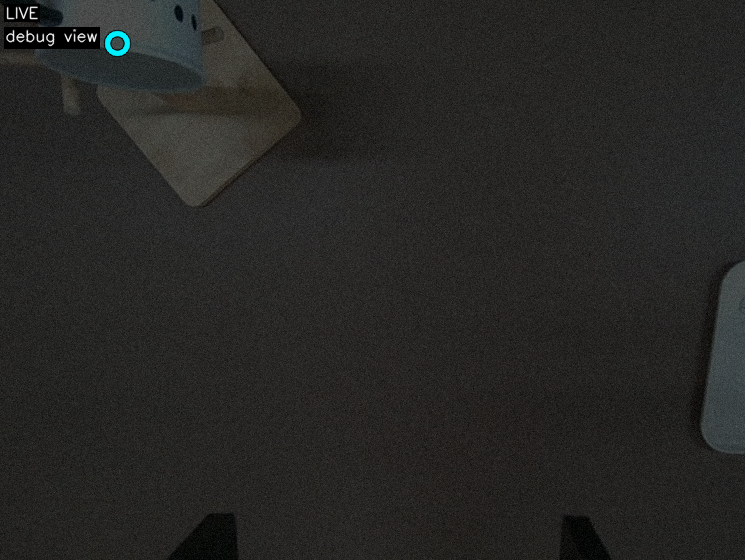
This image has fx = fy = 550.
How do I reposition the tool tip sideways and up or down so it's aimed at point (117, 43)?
16.7 cm left and 21.4 cm up in the gripper's frame.
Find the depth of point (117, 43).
Close to 30.5 cm.
